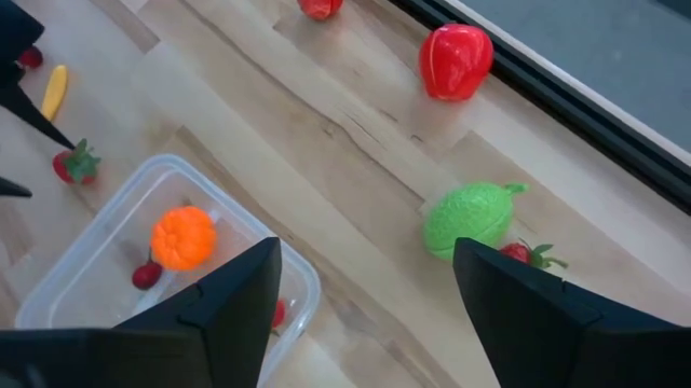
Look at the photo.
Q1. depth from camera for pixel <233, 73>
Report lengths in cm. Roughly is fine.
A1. 35

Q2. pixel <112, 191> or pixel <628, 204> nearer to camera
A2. pixel <628, 204>

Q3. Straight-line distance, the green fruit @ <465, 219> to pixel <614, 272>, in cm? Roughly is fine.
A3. 13

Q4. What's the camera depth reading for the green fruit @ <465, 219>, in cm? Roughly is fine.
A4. 25

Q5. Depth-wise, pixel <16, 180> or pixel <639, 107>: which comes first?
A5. pixel <16, 180>

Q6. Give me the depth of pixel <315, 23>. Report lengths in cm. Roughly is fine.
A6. 35

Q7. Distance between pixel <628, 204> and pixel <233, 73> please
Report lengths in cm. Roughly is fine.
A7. 37

